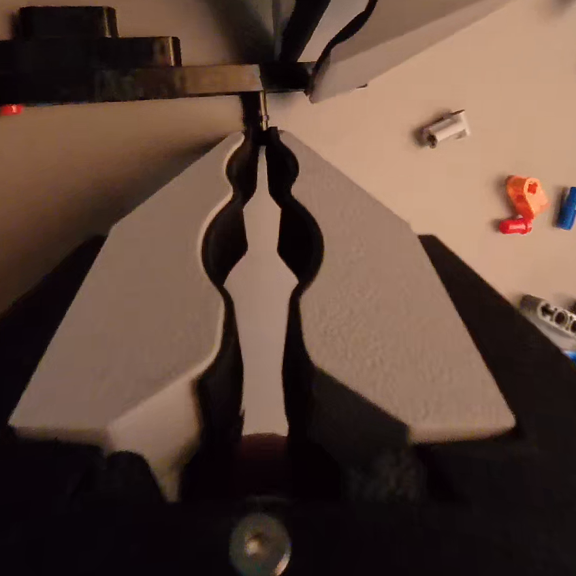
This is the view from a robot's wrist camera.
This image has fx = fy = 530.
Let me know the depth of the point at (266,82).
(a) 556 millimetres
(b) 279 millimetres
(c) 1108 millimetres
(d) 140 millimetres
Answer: d
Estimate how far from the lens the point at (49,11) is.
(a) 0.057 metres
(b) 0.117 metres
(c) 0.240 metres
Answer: b
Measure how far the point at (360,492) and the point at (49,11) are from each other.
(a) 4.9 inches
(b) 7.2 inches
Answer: a
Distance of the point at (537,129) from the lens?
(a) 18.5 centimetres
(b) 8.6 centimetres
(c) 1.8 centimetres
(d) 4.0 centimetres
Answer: a
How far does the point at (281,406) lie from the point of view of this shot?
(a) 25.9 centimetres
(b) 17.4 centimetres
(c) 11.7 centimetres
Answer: b
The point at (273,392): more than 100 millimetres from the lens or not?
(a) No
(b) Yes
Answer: b
